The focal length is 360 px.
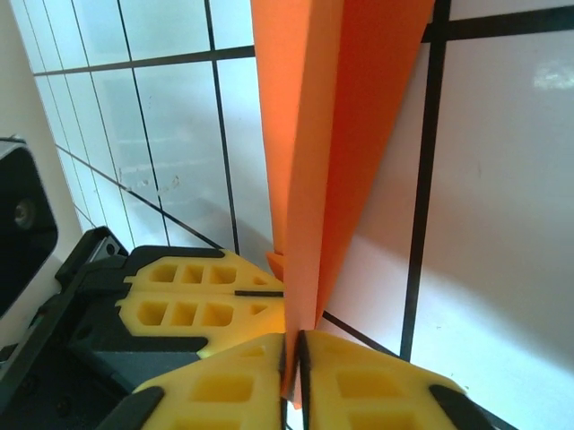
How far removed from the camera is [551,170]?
71 millimetres

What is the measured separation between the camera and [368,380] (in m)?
0.070

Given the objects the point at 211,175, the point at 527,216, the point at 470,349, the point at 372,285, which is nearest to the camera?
the point at 527,216

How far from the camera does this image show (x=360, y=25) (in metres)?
0.087

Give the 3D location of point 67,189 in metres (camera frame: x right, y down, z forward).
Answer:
(-0.373, -0.050, 0.599)

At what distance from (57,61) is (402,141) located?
408 millimetres

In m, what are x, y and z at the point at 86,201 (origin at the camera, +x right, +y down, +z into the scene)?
(-0.275, -0.024, 0.483)

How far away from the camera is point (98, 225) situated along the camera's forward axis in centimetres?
47.7

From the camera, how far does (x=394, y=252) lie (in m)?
0.109

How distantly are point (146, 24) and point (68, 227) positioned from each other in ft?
1.825

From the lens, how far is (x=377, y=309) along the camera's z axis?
0.122m

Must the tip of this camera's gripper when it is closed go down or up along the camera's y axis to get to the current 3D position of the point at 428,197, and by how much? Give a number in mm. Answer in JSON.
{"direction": "up", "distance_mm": 40}

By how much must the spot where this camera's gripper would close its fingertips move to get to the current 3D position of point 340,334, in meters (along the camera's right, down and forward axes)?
(0.019, 0.012, 0.049)

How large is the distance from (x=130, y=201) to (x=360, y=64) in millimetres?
277

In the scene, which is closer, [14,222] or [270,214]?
[14,222]

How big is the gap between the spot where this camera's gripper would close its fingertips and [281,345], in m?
0.014

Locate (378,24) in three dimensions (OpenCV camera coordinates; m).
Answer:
(0.022, -0.047, 0.084)

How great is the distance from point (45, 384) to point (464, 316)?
13.0 centimetres

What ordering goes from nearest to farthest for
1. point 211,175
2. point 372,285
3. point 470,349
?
point 470,349
point 372,285
point 211,175

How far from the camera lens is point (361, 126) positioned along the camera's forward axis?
0.314 ft

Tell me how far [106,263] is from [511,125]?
0.146 m

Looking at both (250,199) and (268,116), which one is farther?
(250,199)

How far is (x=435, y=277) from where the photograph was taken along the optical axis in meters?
0.100

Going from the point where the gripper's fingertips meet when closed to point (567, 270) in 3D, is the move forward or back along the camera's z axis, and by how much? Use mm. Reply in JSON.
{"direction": "back", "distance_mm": 18}

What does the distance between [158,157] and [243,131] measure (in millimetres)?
106

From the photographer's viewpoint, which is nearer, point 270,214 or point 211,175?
point 270,214

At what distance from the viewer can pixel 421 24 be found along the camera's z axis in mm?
79
